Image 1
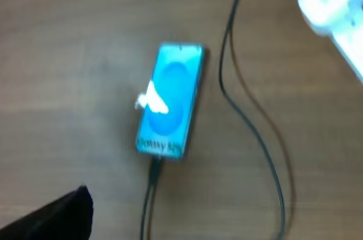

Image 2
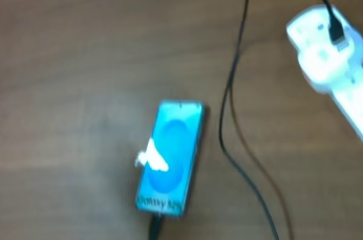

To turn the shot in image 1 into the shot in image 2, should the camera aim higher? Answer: yes
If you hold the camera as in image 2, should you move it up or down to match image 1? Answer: down
